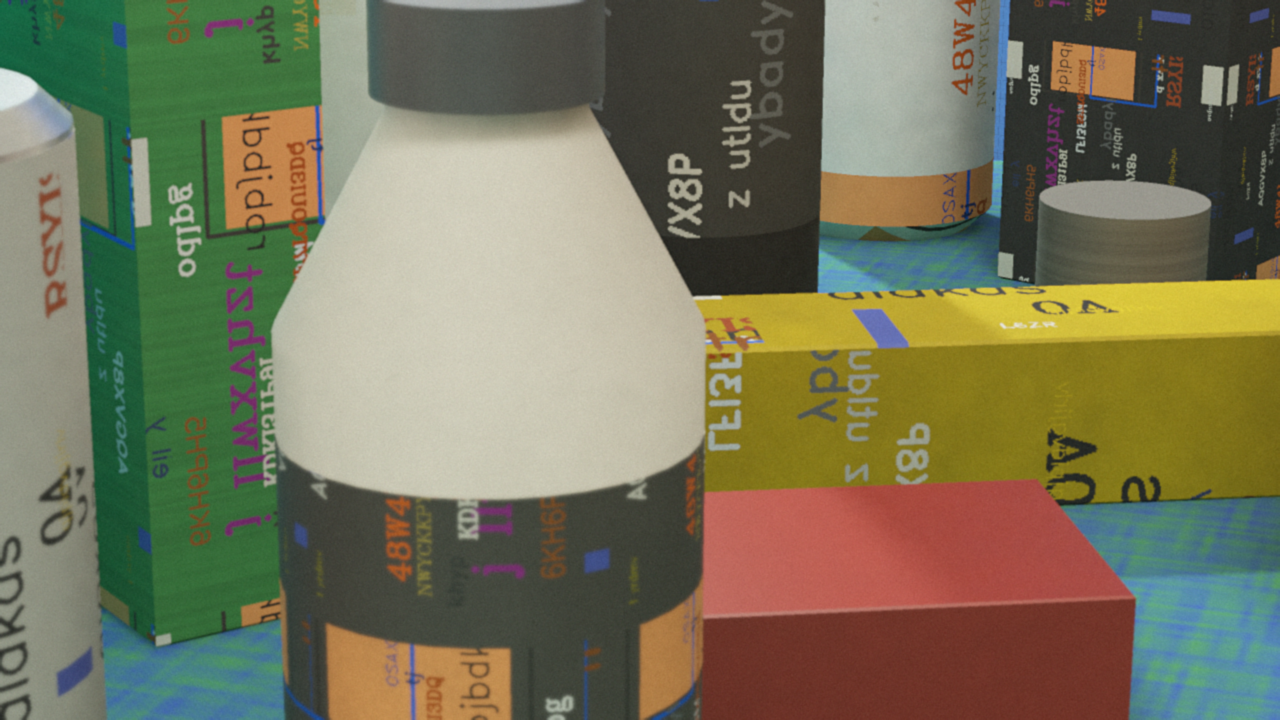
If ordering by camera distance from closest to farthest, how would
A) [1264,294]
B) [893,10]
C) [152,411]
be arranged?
[152,411] → [1264,294] → [893,10]

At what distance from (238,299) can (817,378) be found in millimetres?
131

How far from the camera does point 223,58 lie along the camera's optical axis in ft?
1.595

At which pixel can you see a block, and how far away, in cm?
[909, 606], 44.5 cm

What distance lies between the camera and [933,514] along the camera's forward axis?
0.487m

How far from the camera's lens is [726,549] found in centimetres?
47.0

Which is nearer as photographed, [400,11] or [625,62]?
[400,11]

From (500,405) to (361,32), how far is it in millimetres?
251

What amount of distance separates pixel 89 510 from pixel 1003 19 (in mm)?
907

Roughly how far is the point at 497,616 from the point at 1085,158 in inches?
17.13

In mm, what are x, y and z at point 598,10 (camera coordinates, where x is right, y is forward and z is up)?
(-5, 340, 43)

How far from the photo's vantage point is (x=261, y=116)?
0.493m

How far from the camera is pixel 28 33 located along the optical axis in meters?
0.511

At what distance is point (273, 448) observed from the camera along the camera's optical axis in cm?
51.1

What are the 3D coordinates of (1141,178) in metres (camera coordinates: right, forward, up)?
(0.134, 0.732, 0.049)

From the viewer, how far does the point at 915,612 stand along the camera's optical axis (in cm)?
44.6

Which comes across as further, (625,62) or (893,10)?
(893,10)

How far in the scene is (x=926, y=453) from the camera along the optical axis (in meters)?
0.578
